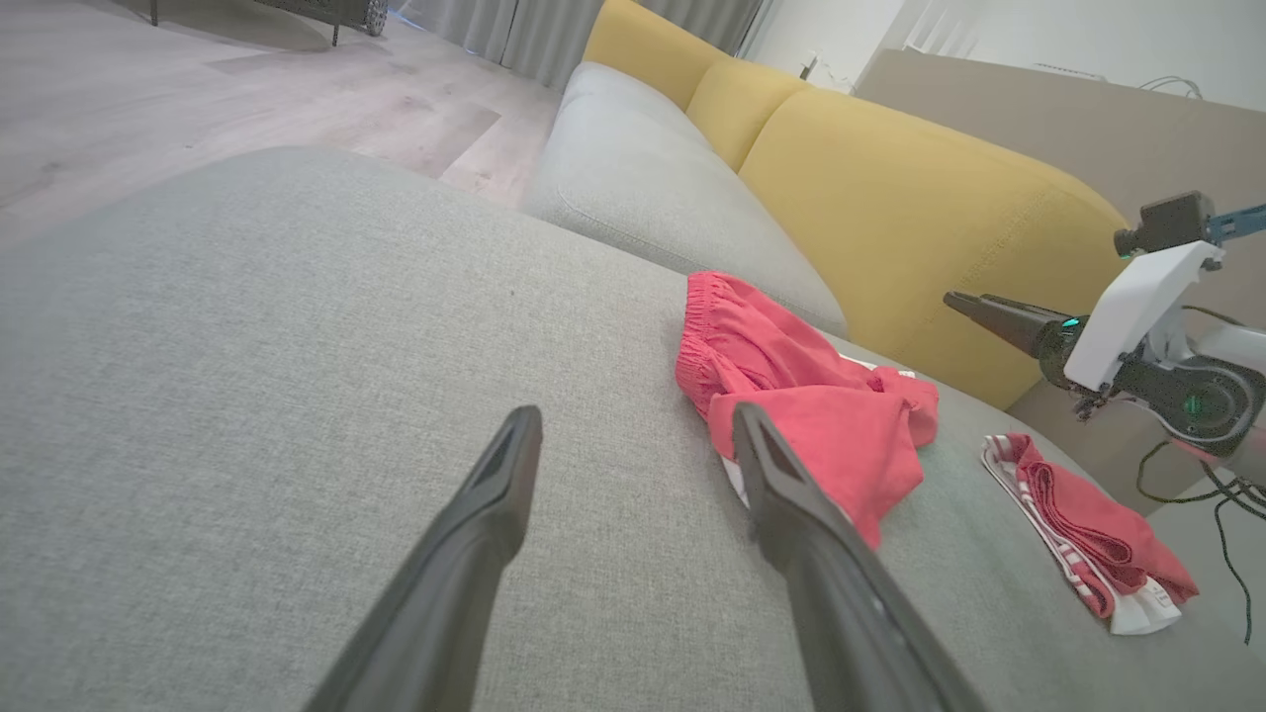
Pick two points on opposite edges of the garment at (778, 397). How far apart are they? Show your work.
Physical span ≈ 17.8 cm
Edges: (680, 344), (922, 476)
Span in pixels = √((922 − 680)² + (476 − 344)²) = 276 px
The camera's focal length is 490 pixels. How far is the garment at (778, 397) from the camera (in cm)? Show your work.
Depth = focal length × physical span ÷ span in pixels = 490 × 17.8 ÷ 276 = 31.6 cm
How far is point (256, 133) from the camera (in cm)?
111.0
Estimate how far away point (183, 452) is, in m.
0.176
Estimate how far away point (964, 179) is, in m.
0.753
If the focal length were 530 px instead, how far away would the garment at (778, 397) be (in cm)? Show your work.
Depth = focal length × physical span ÷ span in pixels = 530 × 17.8 ÷ 276 = 34.2 cm
